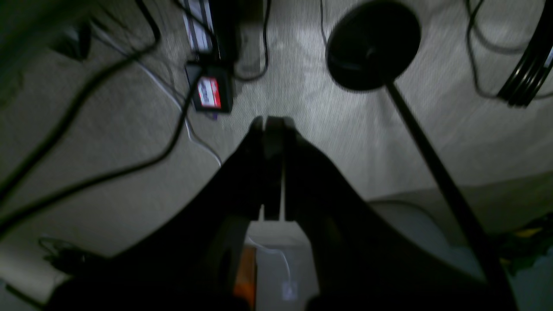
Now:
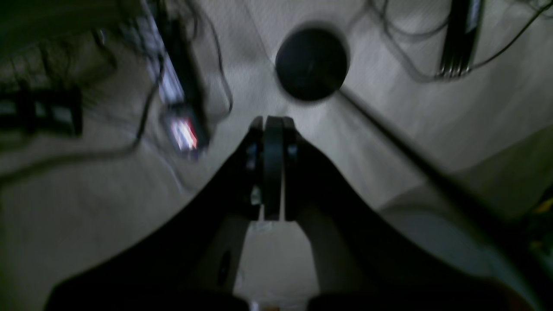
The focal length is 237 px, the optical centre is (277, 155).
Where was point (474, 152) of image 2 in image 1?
[490, 174]
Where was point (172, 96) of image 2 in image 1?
[203, 44]
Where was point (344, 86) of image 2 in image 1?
[395, 82]
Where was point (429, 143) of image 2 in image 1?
[453, 156]
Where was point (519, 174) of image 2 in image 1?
[519, 202]
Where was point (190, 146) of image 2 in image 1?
[212, 104]
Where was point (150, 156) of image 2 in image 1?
[165, 100]
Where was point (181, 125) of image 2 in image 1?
[207, 83]
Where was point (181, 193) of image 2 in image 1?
[190, 142]
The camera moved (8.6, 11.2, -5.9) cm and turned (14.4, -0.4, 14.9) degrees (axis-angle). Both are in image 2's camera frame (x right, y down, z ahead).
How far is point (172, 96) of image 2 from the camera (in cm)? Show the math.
Same point in image 1: (203, 44)
Lens distortion: small
With the camera's turn undone = (203, 44) rotated by (-14.4, 0.4, -14.9) degrees = (193, 130)
Disparity in y = 130 - 96 = 34 px
Pixels from centre = 130 - 155 = -25 px
Depth = (focal length × move down - pixels from centre × move ahead) / disparity = (237 × 11.2 - (-25) × (-5.9)) / 34 = (2654.4 - 147.5) / 34 = 2506.9 / 34 = 73.7 cm
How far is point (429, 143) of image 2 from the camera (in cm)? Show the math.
Same point in image 1: (453, 156)
Lens distortion: small
With the camera's turn undone = (453, 156) rotated by (-14.4, 0.4, -14.9) degrees = (459, 169)
Disparity in x = 459 - 429 = 30 px
Pixels from centre = 459 - 277 = 182 px
Depth = (focal length × move right - pixels from centre × move ahead) / disparity = (237 × 8.6 - 182 × (-5.9)) / 30 = (2038.2 - (-1073.8)) / 30 = 3112 / 30 = 103.7 cm
